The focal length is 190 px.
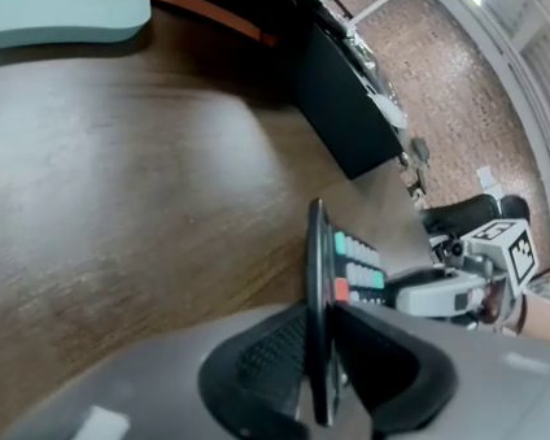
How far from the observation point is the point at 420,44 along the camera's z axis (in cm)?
180.7

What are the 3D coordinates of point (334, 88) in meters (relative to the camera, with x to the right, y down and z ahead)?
(0.062, -0.150, 0.187)

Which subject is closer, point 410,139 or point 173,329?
point 173,329

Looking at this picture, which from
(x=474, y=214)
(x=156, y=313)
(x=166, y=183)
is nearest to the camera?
(x=156, y=313)

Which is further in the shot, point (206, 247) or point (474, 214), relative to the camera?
point (474, 214)

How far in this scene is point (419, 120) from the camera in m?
2.313

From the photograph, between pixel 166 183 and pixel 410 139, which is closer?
pixel 166 183

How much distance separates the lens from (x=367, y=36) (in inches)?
89.99

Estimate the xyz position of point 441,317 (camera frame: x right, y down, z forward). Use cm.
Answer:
(15.5, 10.0, 13.7)

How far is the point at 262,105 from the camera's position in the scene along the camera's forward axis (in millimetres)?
183

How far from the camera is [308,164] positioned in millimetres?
198

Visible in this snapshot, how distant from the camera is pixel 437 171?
2.377 meters

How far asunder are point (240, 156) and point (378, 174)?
11.12 inches

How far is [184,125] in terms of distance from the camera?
12.5 cm

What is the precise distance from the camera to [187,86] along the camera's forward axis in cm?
13.3

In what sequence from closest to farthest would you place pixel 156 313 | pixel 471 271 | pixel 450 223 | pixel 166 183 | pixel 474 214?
pixel 156 313
pixel 166 183
pixel 471 271
pixel 474 214
pixel 450 223

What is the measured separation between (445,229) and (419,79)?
2.811m

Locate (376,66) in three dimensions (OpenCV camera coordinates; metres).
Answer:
(0.142, -0.230, 0.214)

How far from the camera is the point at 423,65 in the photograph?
1.934 metres

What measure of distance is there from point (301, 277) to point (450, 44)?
3.929 meters

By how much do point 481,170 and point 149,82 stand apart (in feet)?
12.083
